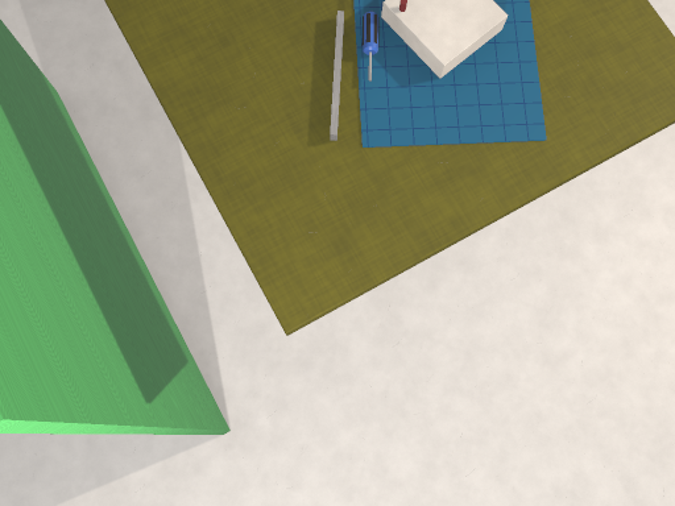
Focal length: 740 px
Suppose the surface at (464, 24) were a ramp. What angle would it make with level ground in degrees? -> ~0 deg.
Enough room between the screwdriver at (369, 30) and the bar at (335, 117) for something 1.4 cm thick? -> Yes.
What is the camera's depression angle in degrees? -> ~76 deg.
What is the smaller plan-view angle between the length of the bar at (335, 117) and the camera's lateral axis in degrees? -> ~87 deg.
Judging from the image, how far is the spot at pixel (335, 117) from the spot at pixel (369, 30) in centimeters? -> ~13.6 cm.
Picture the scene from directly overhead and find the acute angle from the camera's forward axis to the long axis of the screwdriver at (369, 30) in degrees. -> ~2 deg.
